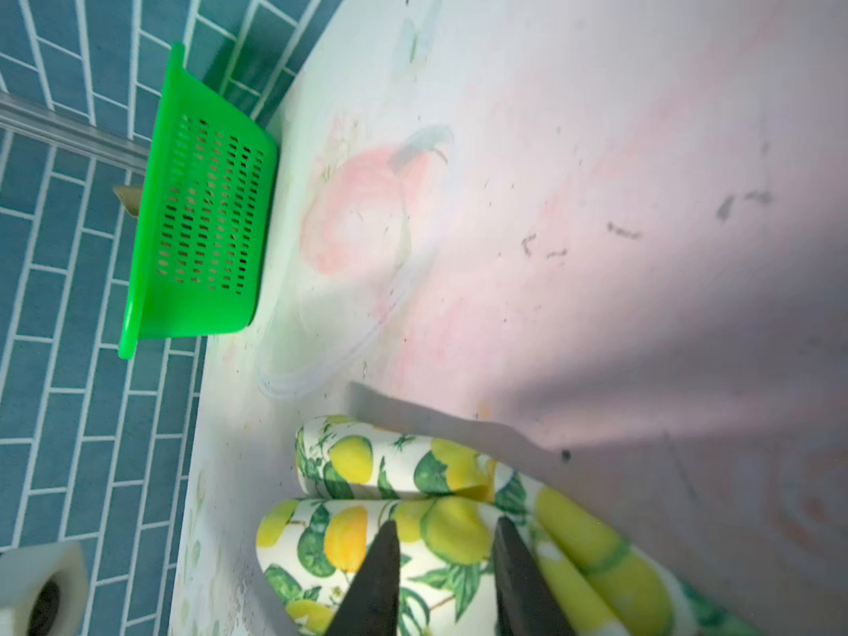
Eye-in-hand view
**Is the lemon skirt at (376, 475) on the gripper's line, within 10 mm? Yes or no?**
no

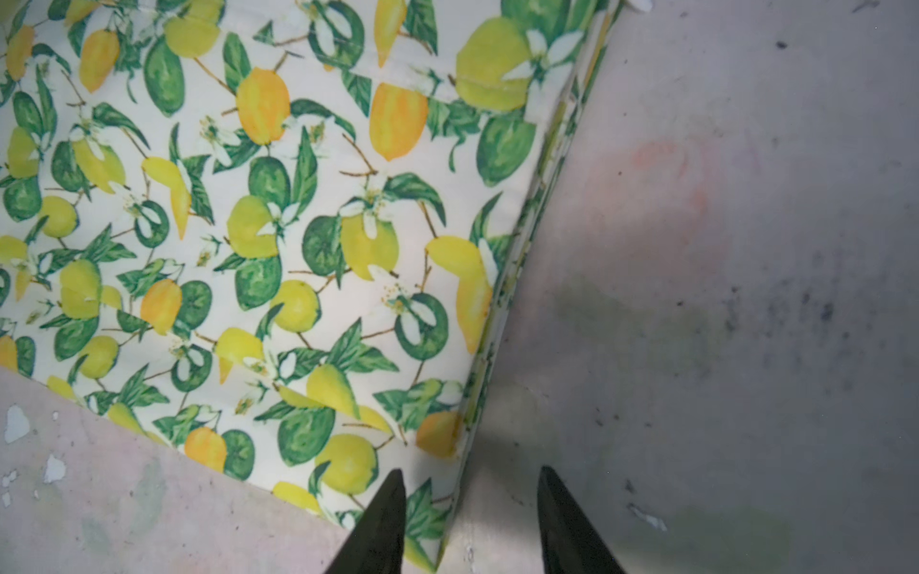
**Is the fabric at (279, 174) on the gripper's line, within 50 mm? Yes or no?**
no

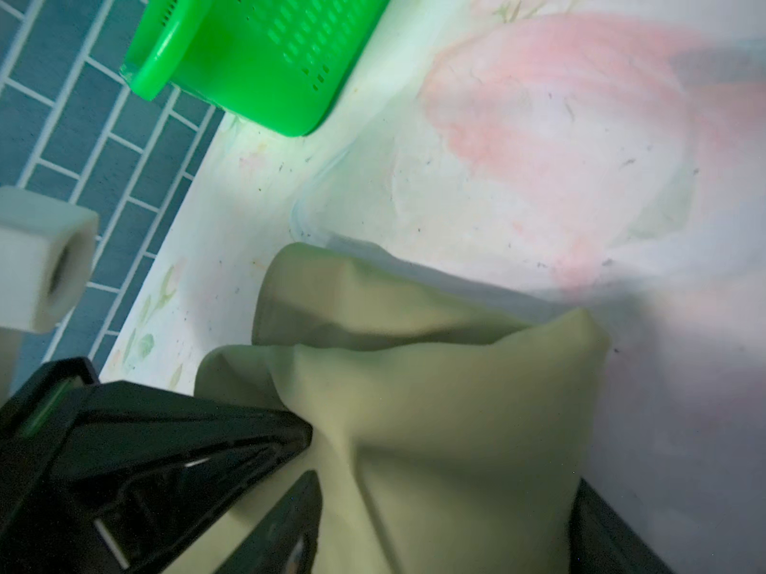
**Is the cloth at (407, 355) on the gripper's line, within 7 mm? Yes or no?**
no

